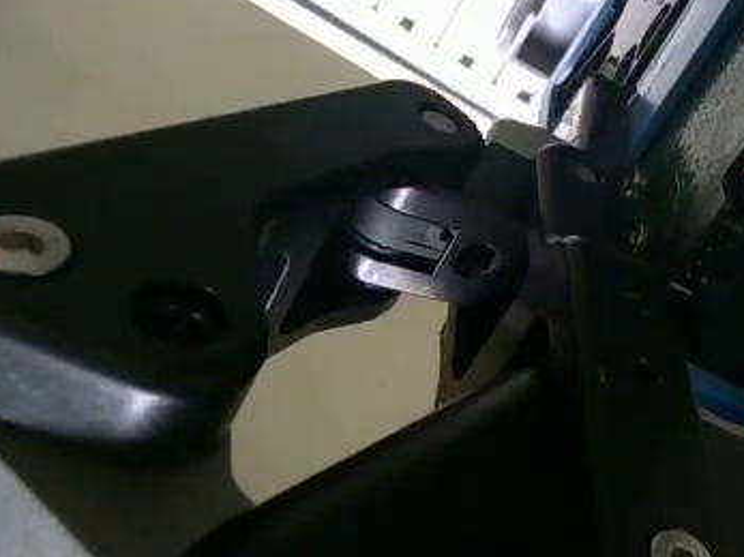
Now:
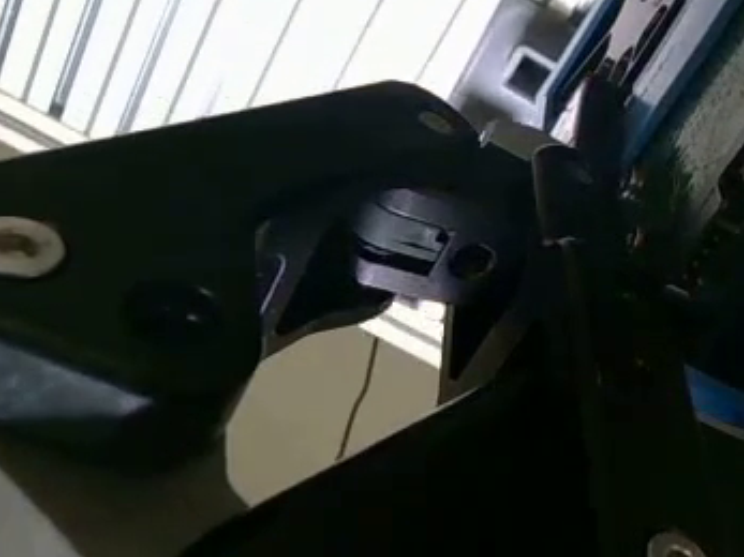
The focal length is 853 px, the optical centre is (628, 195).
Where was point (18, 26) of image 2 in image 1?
out of view
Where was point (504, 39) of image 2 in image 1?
out of view
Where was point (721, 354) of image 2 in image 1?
moved
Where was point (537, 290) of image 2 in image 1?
on the gripper
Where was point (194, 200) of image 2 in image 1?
on the gripper
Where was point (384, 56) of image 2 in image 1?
out of view
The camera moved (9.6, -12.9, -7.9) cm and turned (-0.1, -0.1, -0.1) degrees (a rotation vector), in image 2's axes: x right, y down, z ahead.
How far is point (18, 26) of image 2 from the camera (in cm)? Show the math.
In image 1: out of view, so can't triangulate
Depth by eye ≈ 52.1 cm
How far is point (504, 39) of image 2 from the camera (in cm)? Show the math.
In image 1: out of view, so can't triangulate
Depth by eye ≈ 49.8 cm
